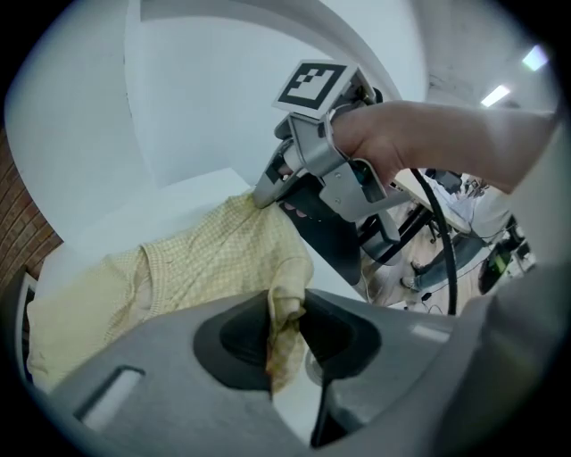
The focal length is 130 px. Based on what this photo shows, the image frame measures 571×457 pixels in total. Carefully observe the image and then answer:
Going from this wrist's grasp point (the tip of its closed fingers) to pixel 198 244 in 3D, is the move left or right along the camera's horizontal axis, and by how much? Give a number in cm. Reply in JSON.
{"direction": "left", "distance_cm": 13.1}

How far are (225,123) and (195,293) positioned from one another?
617 millimetres

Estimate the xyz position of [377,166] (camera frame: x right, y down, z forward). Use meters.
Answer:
(0.077, -0.049, 0.094)

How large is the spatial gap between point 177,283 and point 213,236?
78mm

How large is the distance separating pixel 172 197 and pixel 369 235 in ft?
2.54

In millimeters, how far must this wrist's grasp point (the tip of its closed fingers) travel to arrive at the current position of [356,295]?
123

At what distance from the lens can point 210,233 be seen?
0.596ft

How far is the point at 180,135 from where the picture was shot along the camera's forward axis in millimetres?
373

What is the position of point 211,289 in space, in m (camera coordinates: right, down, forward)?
(-0.088, 0.077, 0.140)

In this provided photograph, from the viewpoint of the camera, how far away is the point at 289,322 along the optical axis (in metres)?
0.09

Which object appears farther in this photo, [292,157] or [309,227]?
[309,227]

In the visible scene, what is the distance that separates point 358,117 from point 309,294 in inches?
5.77

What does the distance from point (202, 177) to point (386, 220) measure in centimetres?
70.5

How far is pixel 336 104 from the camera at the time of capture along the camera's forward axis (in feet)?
0.27

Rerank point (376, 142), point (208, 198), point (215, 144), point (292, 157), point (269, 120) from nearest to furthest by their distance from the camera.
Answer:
point (376, 142) < point (292, 157) < point (208, 198) < point (215, 144) < point (269, 120)

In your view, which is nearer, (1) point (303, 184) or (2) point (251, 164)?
(1) point (303, 184)

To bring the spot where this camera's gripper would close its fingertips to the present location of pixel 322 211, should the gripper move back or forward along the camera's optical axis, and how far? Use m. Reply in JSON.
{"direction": "forward", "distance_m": 0.055}

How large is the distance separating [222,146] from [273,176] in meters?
0.55

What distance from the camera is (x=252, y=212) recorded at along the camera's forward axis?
0.551 ft

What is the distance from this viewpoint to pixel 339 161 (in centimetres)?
9.2

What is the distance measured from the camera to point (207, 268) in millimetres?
147

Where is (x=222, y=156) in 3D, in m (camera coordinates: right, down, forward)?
(-0.286, -0.315, 0.547)

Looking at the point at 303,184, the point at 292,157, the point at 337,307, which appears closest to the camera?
the point at 337,307

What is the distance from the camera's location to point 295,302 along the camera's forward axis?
0.09 metres

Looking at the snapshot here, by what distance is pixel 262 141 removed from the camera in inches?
24.58

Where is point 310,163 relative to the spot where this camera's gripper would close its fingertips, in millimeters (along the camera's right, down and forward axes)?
(12, -102, -11)

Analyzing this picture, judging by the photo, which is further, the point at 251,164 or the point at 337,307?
the point at 251,164
